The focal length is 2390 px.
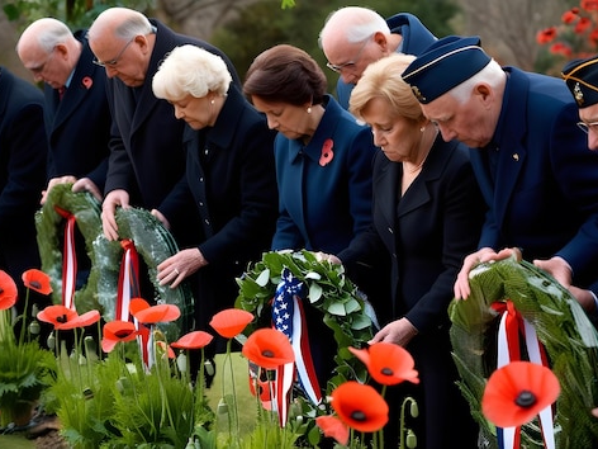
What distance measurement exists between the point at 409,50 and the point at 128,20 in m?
1.44

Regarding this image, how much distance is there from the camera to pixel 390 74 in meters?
7.82

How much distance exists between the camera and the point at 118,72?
10875 millimetres

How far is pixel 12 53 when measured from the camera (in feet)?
140

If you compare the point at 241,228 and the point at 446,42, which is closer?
the point at 446,42

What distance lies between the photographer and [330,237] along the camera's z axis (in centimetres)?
923

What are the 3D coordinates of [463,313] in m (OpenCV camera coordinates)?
(0.49, 0.27, 7.13)

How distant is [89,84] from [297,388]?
4009mm

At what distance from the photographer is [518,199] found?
24.5ft

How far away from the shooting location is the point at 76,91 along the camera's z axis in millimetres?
12065

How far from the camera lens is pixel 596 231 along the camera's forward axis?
23.7ft

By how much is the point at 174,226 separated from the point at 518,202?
355cm

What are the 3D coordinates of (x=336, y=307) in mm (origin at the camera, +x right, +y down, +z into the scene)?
(129, 287, 8265)

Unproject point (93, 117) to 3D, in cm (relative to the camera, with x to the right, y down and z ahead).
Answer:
(-104, -54, 1208)

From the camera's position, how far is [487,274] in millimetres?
6832

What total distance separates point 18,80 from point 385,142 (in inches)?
226

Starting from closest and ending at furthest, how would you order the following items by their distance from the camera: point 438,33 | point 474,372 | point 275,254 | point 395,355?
point 395,355, point 474,372, point 275,254, point 438,33

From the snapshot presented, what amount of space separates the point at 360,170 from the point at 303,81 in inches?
15.5

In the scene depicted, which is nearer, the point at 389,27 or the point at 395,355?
the point at 395,355

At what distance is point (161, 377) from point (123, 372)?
21.1 inches

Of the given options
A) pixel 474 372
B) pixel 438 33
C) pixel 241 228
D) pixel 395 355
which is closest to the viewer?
pixel 395 355

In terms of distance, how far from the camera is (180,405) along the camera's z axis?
26.3 feet

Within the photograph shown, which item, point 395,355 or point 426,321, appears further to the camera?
point 426,321
